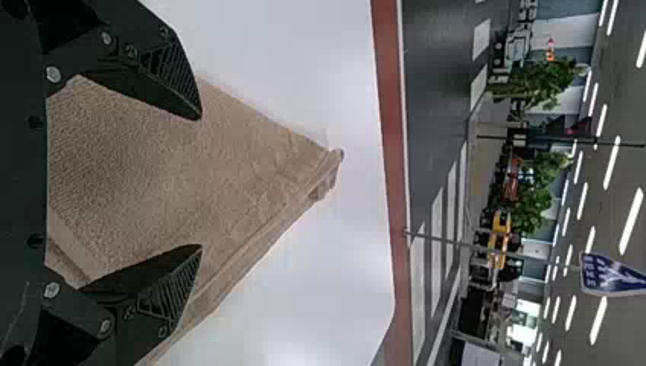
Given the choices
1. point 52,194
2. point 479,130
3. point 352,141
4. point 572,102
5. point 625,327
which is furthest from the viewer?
point 572,102

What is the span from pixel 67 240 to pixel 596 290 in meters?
3.35

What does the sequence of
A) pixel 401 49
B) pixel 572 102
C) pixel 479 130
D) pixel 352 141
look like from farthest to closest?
1. pixel 572 102
2. pixel 479 130
3. pixel 401 49
4. pixel 352 141

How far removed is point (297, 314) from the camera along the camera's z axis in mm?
446

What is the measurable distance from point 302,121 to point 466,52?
587.9 centimetres

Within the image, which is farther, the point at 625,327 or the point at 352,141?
the point at 625,327

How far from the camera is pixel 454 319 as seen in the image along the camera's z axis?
301.84 inches

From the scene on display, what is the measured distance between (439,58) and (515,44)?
535.6 centimetres

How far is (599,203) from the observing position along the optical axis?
7515mm

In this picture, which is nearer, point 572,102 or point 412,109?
point 412,109

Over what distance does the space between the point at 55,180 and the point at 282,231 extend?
0.23m

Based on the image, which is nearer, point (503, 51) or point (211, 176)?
point (211, 176)

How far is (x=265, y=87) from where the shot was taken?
342mm

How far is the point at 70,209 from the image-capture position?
0.650 ft

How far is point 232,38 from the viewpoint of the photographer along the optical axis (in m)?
0.30

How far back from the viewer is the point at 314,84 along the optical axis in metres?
0.41

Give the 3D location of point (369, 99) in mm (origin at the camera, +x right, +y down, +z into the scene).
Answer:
(75, -133, 539)

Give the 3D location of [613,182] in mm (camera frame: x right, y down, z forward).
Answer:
(5964, 13, 6714)

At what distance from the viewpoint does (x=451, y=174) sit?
5387 millimetres

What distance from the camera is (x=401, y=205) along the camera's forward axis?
348.4 centimetres

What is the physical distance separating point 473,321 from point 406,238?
6095 millimetres

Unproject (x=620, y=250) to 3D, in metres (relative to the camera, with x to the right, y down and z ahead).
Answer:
(5.193, 1.208, 5.701)

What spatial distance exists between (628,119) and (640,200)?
2235 millimetres
